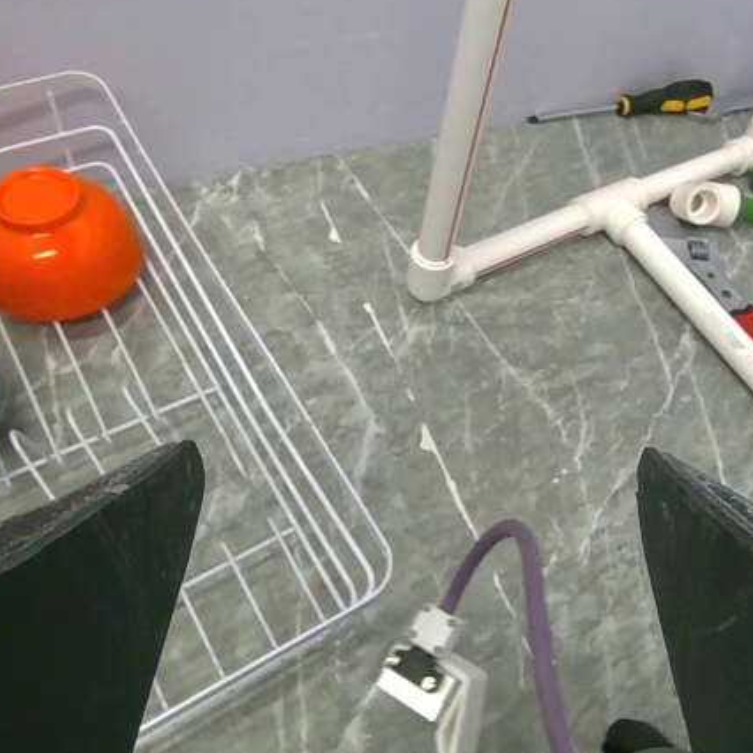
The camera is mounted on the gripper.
Question: If someone slid the dish rack at (x=140, y=377) over to the orange bowl at (x=52, y=237), would it travel up or down in the frame?
Answer: up

Question: Would the gripper be moving away from the orange bowl at (x=52, y=237) if it traveled left? Return a boolean.
Answer: false

Question: Which sideways move, left or right, lines the gripper up with the dish rack at (x=140, y=377)?
Answer: left

